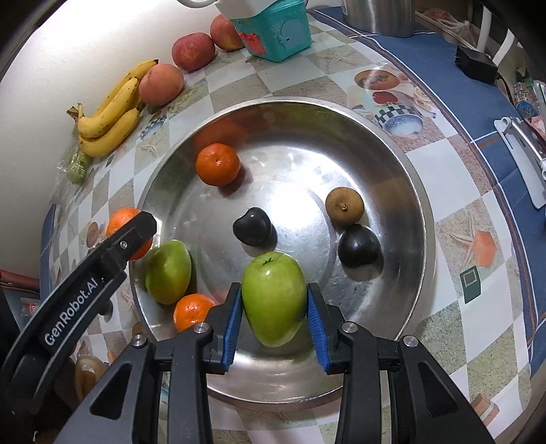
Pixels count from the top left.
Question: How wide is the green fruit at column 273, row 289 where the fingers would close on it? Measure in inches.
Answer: About 1.3 inches.

